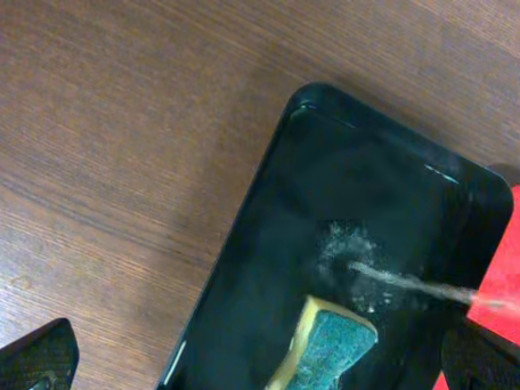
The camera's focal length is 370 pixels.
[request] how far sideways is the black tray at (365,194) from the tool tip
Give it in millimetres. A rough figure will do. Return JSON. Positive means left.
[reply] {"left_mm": -84}
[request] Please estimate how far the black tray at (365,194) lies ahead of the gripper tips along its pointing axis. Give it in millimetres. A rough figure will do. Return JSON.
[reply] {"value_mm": 200}
